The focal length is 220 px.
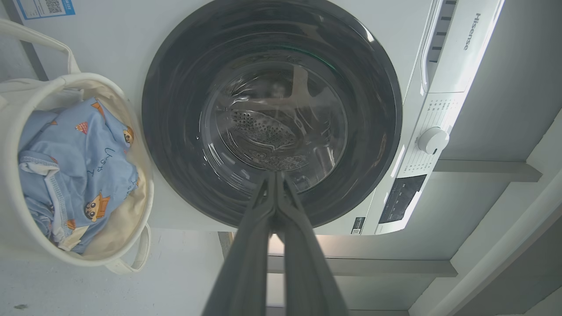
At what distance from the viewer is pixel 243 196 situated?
52.2 cm

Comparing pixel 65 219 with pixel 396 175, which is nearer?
pixel 65 219

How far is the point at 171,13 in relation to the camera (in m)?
0.345

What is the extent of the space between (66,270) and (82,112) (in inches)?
17.17

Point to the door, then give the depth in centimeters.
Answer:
(272,114), 47.0 centimeters

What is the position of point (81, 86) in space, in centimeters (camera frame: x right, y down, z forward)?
(-32.9, -11.1, 35.2)

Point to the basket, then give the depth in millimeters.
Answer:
[149,193], 476 millimeters

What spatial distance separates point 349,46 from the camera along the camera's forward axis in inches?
13.77

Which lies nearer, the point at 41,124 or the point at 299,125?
the point at 41,124

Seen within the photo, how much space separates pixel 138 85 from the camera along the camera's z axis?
0.412 m

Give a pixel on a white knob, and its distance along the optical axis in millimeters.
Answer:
(433, 140), 445 millimeters

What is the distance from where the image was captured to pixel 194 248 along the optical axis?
1.289 m

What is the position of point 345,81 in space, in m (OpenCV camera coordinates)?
(0.122, -0.130, 0.396)

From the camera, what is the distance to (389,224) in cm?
61.8

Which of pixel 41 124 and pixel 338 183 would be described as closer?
pixel 41 124

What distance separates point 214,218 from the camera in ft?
1.739

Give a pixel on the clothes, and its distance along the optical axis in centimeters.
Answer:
[79,162], 33.9 centimeters

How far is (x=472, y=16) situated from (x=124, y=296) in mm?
1153

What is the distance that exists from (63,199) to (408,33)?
59.2 centimetres

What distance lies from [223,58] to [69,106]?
0.839 feet

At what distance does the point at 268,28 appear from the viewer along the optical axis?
0.340 metres
